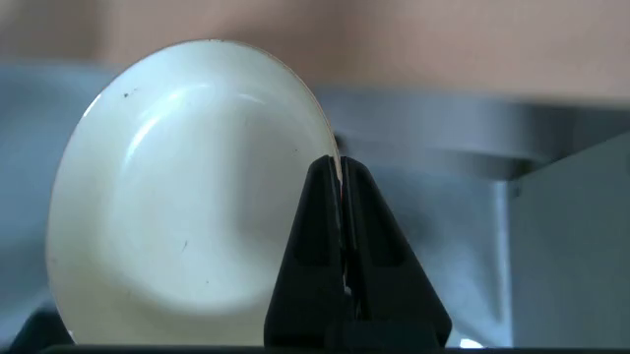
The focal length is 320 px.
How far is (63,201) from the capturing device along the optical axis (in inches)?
6.05

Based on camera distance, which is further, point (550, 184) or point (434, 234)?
point (434, 234)

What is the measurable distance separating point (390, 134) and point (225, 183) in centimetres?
41.2

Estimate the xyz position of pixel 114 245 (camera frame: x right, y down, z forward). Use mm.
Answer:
(-100, 34, 162)

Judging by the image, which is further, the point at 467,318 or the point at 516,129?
the point at 467,318

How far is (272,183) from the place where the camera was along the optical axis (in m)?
0.159

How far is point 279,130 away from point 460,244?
0.815m

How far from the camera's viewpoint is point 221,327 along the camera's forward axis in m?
0.147

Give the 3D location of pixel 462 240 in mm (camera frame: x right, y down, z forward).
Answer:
(386, 166, 841)

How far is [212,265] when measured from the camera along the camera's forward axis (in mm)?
160

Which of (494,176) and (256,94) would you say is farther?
(494,176)

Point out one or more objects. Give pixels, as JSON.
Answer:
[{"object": "grey cabinet", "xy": [551, 257]}, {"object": "counter", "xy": [395, 39]}]

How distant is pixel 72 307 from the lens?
143 millimetres

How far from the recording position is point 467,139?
0.490 m

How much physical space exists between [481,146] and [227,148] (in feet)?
1.419

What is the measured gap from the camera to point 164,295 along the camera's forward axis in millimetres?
157

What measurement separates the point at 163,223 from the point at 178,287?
0.033 m

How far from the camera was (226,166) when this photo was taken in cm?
16.6
